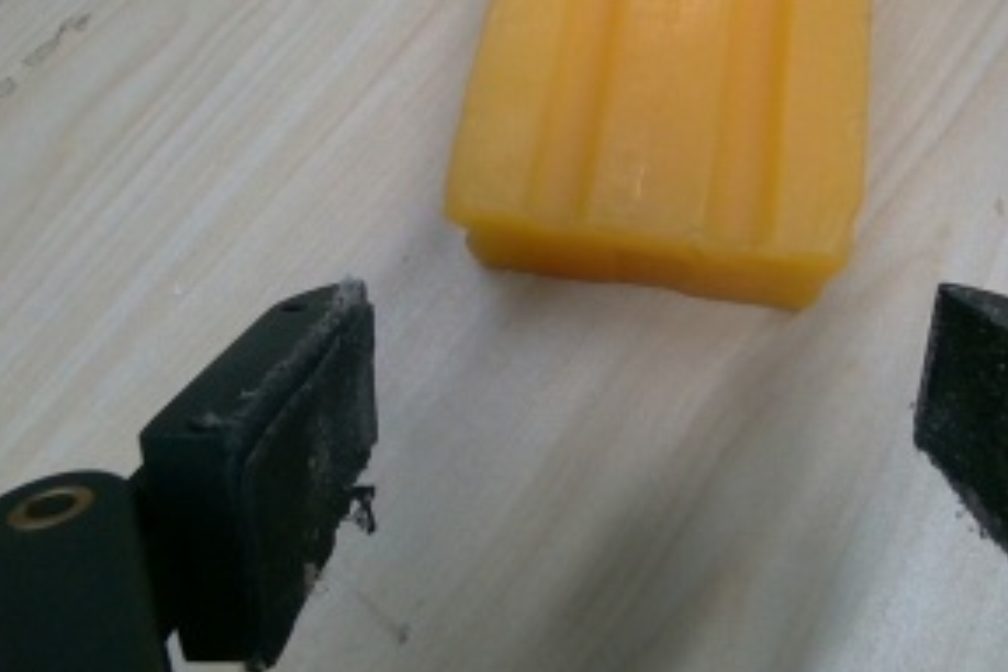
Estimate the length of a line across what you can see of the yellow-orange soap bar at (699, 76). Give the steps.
True size ≈ 6.8 cm
Edges: (479, 66), (867, 85)
Size in the image = sqrt((867 - 479)^2 + (85 - 66)^2) = 388 px
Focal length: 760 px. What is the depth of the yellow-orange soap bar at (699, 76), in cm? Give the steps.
Distance = focal length * true size / size in the image = 760 * 6.8 / 388 = 13.3 cm
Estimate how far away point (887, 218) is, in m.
0.155
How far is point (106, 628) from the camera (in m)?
0.050
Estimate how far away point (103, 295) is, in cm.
16.1
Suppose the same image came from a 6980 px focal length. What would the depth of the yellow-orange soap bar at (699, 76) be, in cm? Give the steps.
Distance = focal length * true size / size in the image = 6980 * 6.8 / 388 = 122.3 cm
